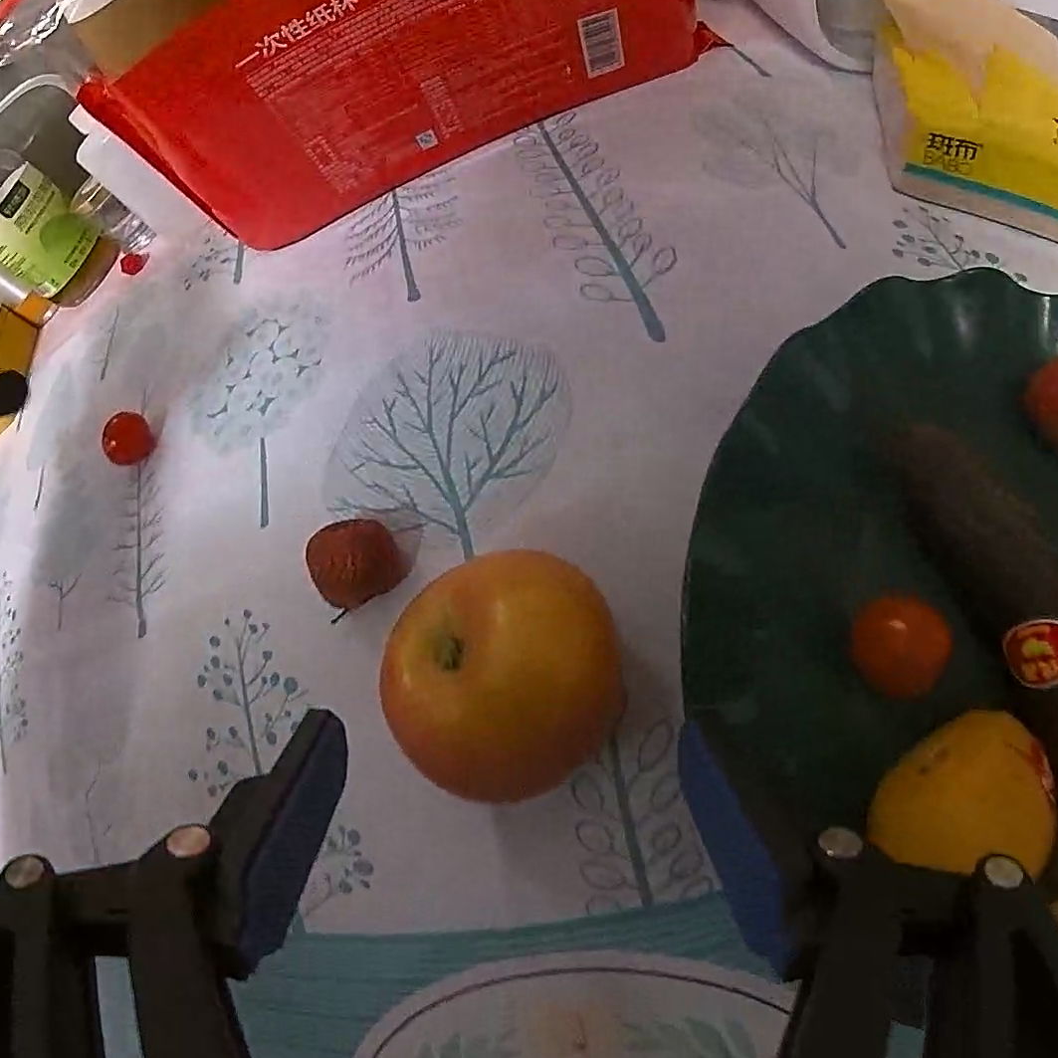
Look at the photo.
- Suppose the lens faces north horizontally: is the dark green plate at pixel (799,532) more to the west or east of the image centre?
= east
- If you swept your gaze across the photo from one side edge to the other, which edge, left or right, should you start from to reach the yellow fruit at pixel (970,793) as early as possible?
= right
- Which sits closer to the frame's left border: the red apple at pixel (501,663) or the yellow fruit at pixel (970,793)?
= the red apple
